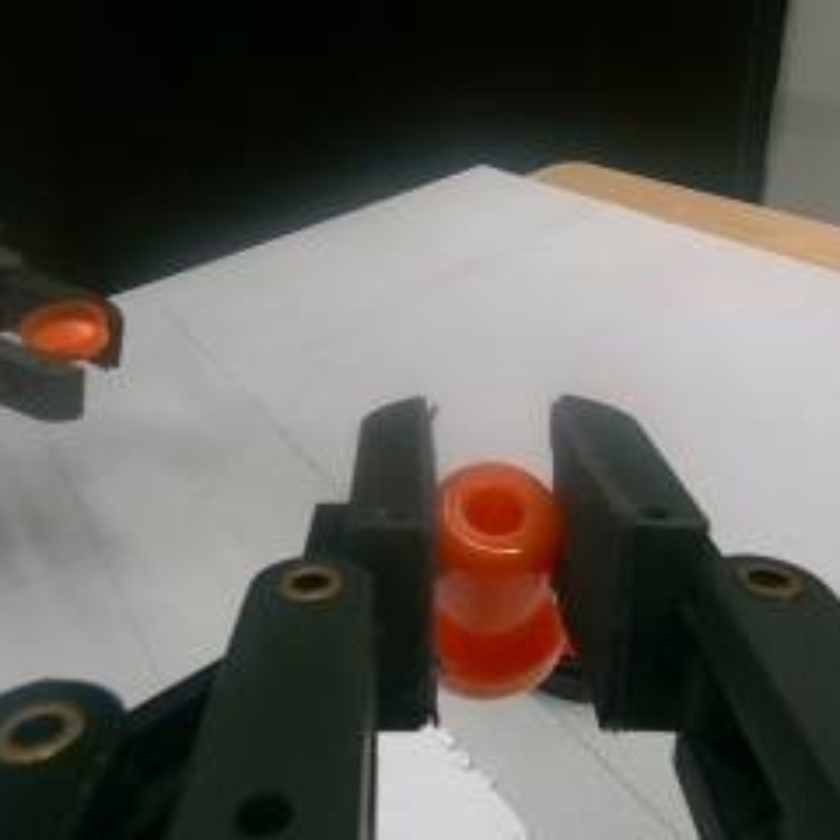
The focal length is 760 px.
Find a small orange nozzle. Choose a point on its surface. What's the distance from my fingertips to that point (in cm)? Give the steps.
Where the fingertips would meet: at (486, 463), depth ~ 11.2 cm
Small orange nozzle: at (64, 327), depth ~ 24.4 cm
Ahead = object depth - fingertip depth = 24.4 - 11.2 = 13.2 cm
Right of the fingertips ~ -12.5 cm
Down from the fingertips ~ -3.6 cm
Total distance = sqrt(ahead**2 + right**2 + down**2) = sqrt(13.2**2 + (-12.5)**2 + (-3.6)**2) = 18.5 cm
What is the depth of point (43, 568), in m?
0.302
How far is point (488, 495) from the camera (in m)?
0.096
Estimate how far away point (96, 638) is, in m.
0.269
